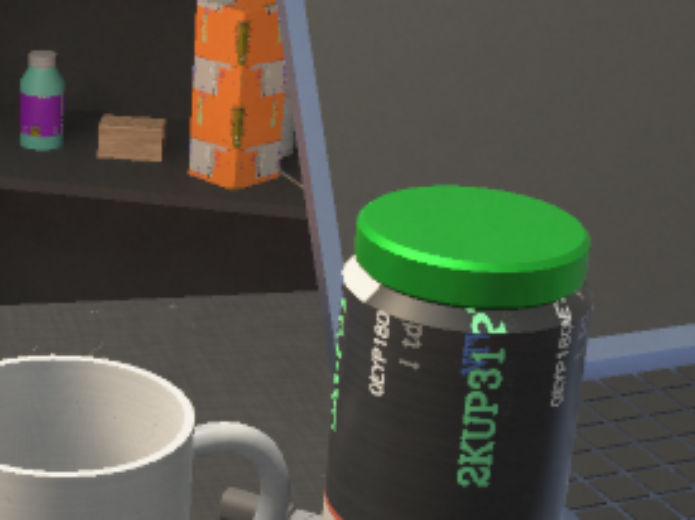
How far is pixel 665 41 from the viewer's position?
2.828 ft

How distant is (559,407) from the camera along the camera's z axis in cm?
57.3

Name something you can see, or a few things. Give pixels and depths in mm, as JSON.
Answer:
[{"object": "plug", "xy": [243, 506], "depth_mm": 683}, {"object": "jar", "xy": [451, 435], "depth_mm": 562}]

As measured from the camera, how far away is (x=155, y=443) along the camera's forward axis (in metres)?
0.609

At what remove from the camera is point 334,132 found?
78.2 cm

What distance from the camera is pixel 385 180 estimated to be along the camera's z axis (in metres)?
0.790

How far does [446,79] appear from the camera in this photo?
2.655ft

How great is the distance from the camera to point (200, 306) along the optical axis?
87.7 cm

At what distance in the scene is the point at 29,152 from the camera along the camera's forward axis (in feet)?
6.700
